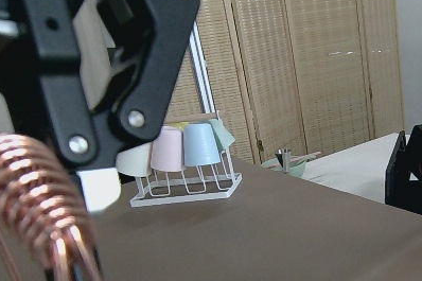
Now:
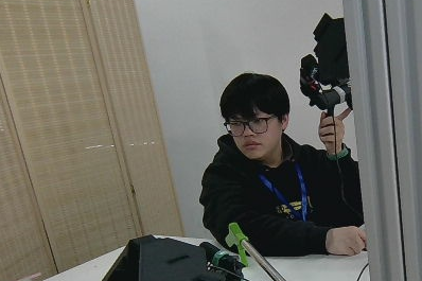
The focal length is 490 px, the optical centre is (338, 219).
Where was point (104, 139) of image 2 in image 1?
[353, 45]
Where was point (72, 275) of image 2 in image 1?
[338, 157]
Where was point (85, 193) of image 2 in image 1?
[334, 93]
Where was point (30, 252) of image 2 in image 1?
[292, 140]
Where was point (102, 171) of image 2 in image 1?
[348, 74]
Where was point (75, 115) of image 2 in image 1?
[333, 21]
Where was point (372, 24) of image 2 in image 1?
out of view
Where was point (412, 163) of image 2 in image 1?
out of view
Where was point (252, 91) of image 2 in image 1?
out of view
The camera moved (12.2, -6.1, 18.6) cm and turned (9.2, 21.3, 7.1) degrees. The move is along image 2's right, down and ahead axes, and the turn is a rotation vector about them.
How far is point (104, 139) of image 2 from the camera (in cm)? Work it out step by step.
Match in image 1: (353, 45)
Lens distortion: small
Corrected for the turn = (353, 45) rotated by (-9.2, -21.3, -7.1) degrees = (150, 133)
Disparity in x = 150 - 104 = 46 px
Pixels from centre = 150 - 338 = -188 px
Depth = (focal length · move right - pixels from centre · move ahead) / disparity = (490 · 12.2 - (-188) · 18.6) / 46 = (5978 - (-3496.8)) / 46 = 9474.8 / 46 = 206.0 cm
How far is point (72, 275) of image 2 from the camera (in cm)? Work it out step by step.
Match in image 1: (338, 157)
Lens distortion: small
Corrected for the turn = (338, 157) rotated by (-9.2, -21.3, -7.1) degrees = (144, 248)
Disparity in x = 144 - 72 = 72 px
Pixels from centre = 144 - 338 = -194 px
Depth = (focal length · move right - pixels from centre · move ahead) / disparity = (490 · 12.2 - (-194) · 18.6) / 72 = (5978 - (-3608.4)) / 72 = 9586.4 / 72 = 133.1 cm
